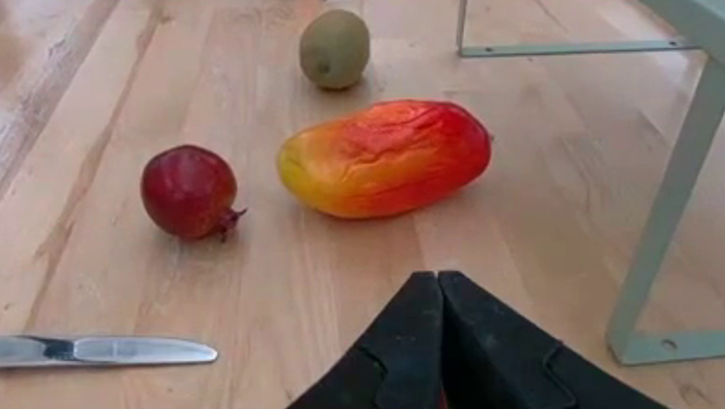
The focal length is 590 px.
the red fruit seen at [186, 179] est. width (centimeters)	4.6
